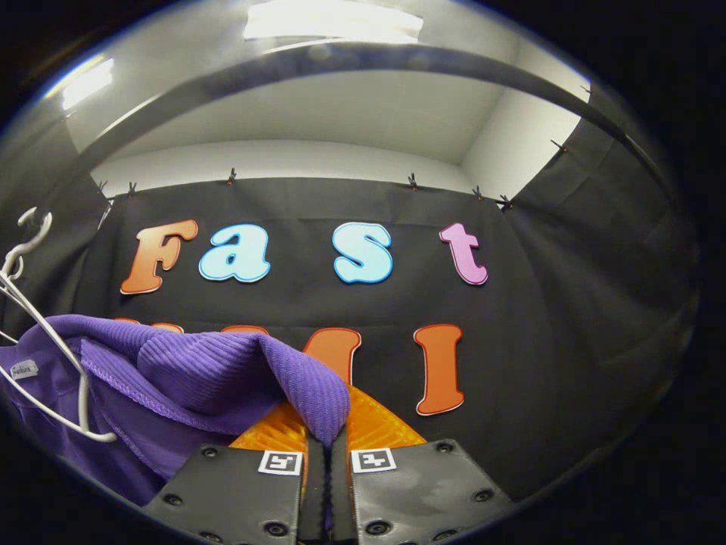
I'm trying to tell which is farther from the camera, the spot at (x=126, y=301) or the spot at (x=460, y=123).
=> The spot at (x=460, y=123), by depth.
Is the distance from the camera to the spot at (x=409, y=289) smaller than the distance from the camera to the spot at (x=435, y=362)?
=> no
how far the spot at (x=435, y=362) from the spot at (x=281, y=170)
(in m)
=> That's roughly 1.744 metres.
